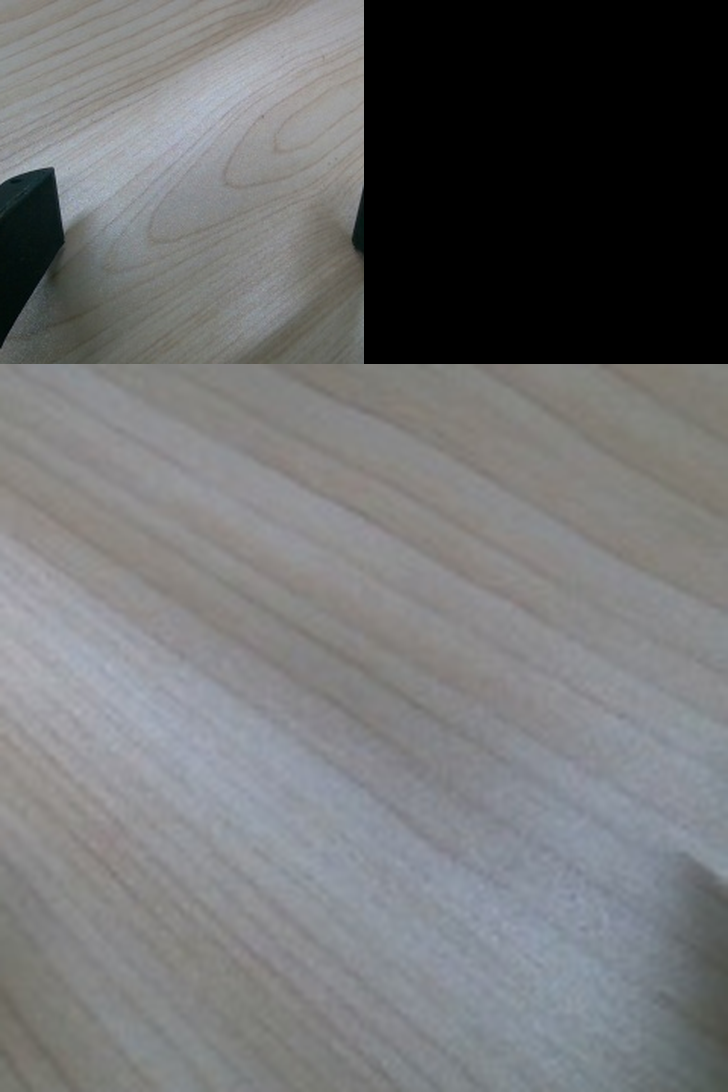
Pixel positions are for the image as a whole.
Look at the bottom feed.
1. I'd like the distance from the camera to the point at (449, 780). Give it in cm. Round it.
Approx. 10 centimeters.
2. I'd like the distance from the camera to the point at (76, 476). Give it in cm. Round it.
Approx. 11 centimeters.
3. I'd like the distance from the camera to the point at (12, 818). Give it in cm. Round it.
Approx. 9 centimeters.
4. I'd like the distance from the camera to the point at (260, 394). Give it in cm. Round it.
Approx. 12 centimeters.
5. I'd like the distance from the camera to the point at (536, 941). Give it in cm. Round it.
Approx. 9 centimeters.
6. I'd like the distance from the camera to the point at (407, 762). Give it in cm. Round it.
Approx. 10 centimeters.
